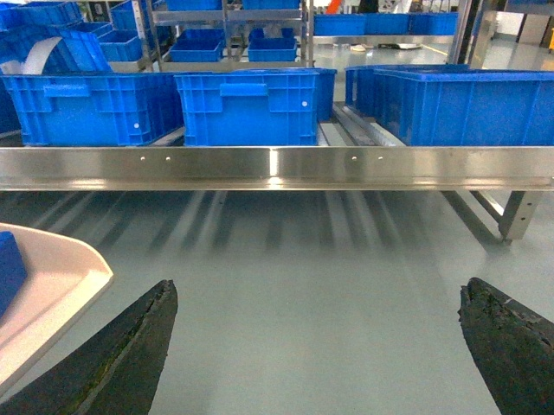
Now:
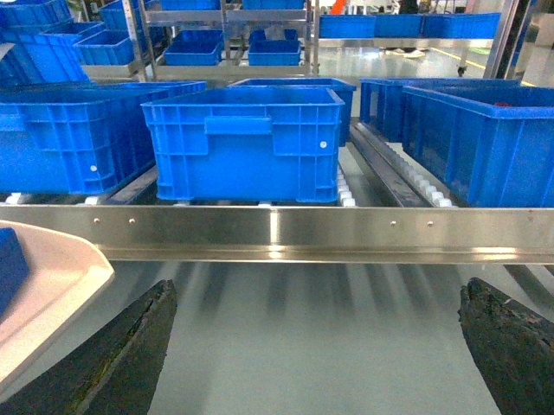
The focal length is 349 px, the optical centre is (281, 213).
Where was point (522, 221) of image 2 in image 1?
[445, 156]
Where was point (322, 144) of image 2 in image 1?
[303, 103]
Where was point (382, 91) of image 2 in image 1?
[359, 75]
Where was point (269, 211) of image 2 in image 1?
[268, 150]
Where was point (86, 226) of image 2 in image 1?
[135, 163]
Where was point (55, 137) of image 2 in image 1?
[110, 102]
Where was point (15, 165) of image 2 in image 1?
[79, 123]
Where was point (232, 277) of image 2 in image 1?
[237, 226]
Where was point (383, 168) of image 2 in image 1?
[354, 129]
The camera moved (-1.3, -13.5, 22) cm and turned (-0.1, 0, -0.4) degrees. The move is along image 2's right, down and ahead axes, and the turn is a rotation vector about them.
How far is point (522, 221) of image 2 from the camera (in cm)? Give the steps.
In image 1: (445, 156)
Lens distortion: small
With the camera's turn undone = (445, 156) rotated by (0.1, 0, 0.4) degrees = (445, 157)
Parallax in x = 445 - 522 = -77 px
Pixels from centre = 445 - 281 = 164 px
Depth = (focal length * move right - pixels from centre * move ahead) / parallax = (349 * (-1.3) - 164 * 22) / (-77) = (-453.7 - 3608) / (-77) = -4061.7 / (-77) = 52.7 cm
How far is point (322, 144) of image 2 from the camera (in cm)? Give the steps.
In image 1: (303, 103)
Lens distortion: small
With the camera's turn undone = (303, 103) rotated by (0.1, 0, 0.4) degrees = (304, 102)
Parallax in y = 102 - 144 = -42 px
Pixels from centre = 102 - 213 = -111 px
Depth = (focal length * move down - pixels from centre * move ahead) / parallax = (349 * (-13.5) - (-111) * 22) / (-42) = (-4711.5 - (-2442)) / (-42) = -2269.5 / (-42) = 54.0 cm
